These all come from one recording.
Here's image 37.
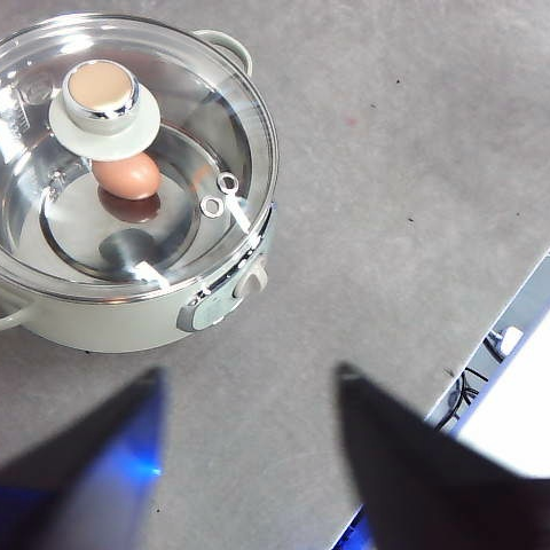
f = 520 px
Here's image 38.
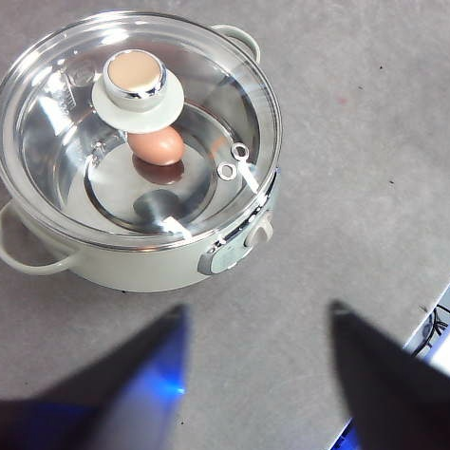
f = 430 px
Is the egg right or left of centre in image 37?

Left.

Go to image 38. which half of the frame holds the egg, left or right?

Left.

